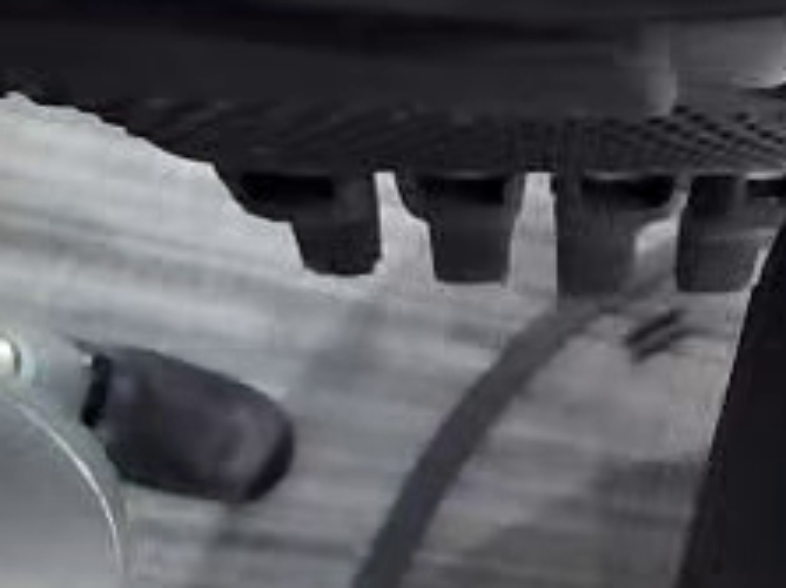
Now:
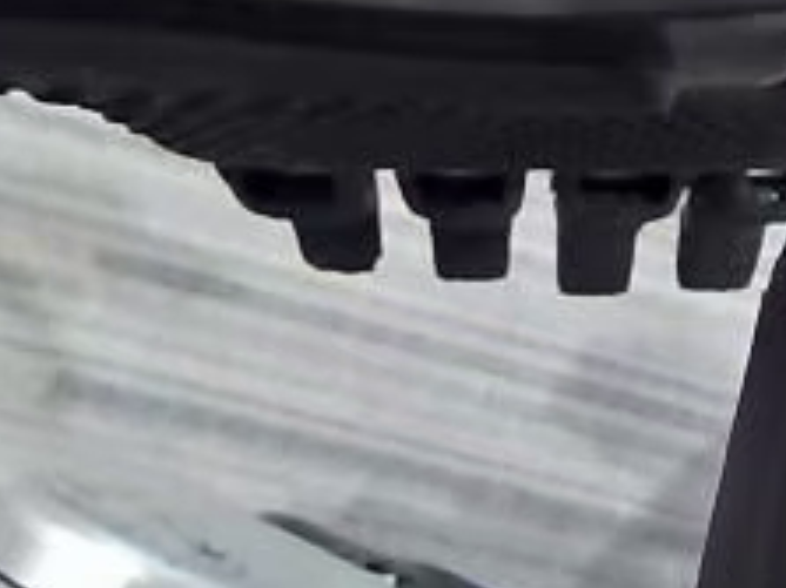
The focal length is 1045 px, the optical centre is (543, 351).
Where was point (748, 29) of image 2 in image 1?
on the gripper
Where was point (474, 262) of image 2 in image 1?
on the gripper
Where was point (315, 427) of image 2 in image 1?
[14, 221]
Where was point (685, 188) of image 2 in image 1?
on the gripper
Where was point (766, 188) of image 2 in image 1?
on the gripper
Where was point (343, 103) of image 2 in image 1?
on the gripper
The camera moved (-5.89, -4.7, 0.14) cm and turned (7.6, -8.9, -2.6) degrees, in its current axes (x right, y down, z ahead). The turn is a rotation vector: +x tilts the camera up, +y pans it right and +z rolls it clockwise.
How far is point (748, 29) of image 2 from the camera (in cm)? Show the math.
Same point in image 1: it moves with the camera, so can't triangulate
Depth ≈ 5.8 cm
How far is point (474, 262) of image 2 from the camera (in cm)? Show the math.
Same point in image 1: it moves with the camera, so can't triangulate
Depth ≈ 14.3 cm
